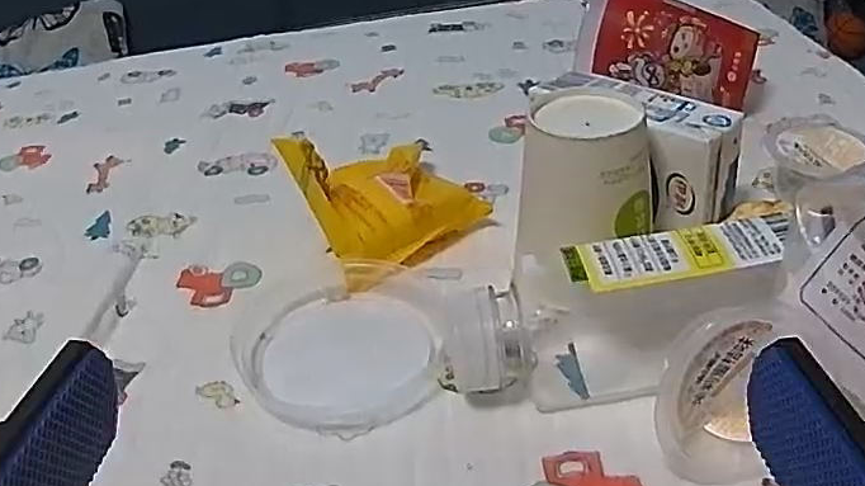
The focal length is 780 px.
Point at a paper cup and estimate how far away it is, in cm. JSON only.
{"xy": [586, 171], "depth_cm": 31.8}
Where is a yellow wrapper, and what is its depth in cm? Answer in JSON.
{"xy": [388, 206], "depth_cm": 38.8}
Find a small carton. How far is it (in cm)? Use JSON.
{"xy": [691, 137], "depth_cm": 34.3}
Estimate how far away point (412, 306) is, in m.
0.359
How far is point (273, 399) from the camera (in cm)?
31.1
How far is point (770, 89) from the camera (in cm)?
52.7
